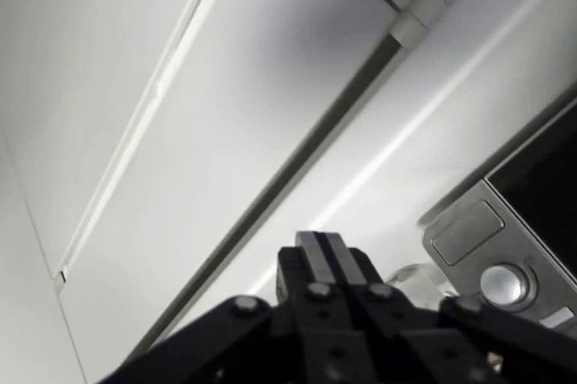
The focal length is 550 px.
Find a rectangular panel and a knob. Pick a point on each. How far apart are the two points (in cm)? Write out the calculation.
Rectangular panel: at (469, 232), depth ≈ 45.3 cm
Knob: at (503, 285), depth ≈ 43.1 cm
Offset in the image plane ≈ 4.4 cm
Depth offset = 45.3 - 43.1 = 2.2 cm
Straight-line distance = √(offset in the image plane² + depth offset²) = √(4.4² + 2.2²) = 4.9 cm
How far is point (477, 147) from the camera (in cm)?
41.3
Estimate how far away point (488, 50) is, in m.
0.33
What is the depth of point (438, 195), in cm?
45.3
